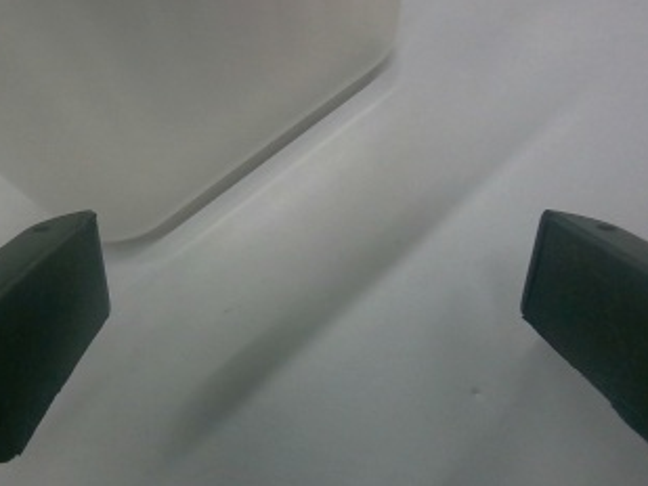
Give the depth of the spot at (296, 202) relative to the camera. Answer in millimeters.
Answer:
Around 143 millimeters
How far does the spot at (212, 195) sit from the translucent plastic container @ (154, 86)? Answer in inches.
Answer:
Around 1.9 inches
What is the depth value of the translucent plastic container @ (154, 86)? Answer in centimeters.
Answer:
Around 10.2 centimeters
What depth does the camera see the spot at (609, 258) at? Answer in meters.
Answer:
Around 0.074 meters
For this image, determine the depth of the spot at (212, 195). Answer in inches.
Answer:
Around 5.8 inches
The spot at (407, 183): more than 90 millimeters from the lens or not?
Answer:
Yep
